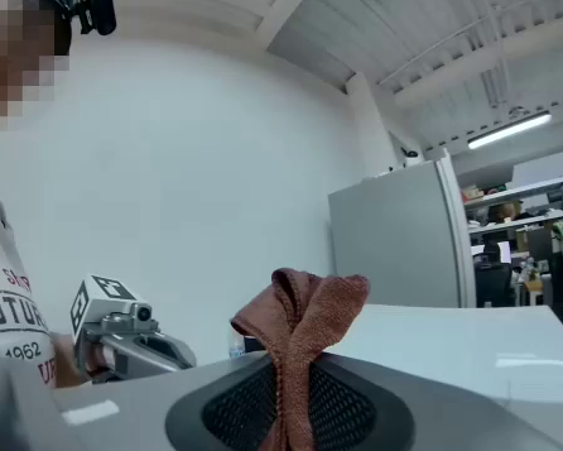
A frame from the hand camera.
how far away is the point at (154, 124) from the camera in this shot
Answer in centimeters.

That's 73.8 cm.

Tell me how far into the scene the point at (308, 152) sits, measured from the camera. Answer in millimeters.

1146 mm from the camera.

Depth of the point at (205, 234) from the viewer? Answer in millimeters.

The depth is 727 mm.

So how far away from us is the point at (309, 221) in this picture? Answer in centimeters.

Looks like 99.9 cm.

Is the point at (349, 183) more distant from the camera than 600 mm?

Yes

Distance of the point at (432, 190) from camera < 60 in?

Yes

